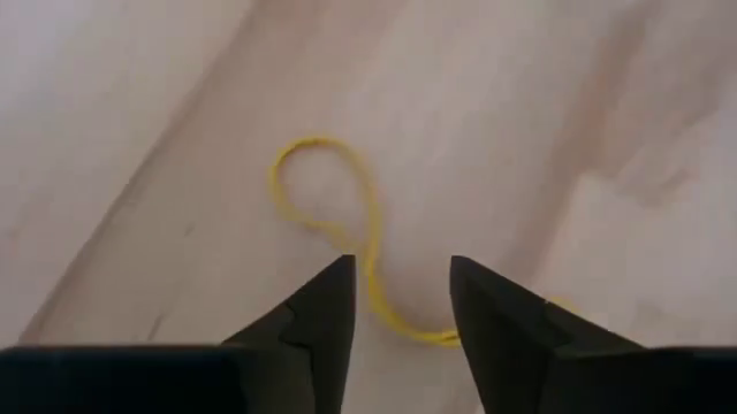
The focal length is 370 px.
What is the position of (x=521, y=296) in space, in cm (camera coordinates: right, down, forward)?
(3.1, 1.8, 7.7)

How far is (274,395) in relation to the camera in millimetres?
45

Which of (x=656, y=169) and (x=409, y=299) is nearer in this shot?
(x=409, y=299)

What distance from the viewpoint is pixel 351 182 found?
0.430ft

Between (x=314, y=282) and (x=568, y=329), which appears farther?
(x=314, y=282)

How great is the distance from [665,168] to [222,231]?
7.02 inches

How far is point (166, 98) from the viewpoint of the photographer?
4.83 inches

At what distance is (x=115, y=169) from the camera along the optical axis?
0.385 feet

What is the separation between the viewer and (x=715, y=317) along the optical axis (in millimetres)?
152

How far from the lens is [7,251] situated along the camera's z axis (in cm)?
11.0

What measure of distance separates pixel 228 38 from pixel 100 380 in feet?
0.40

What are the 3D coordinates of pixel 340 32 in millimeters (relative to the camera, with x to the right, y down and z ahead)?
(-12, -65, 137)

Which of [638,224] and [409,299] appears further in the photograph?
[638,224]

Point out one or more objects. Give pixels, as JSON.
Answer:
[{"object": "yellow rubber band", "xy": [346, 219]}]

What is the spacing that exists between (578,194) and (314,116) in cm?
10.7

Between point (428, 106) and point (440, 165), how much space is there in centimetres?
2.3

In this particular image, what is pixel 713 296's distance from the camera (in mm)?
153

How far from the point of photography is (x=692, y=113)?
6.41 inches
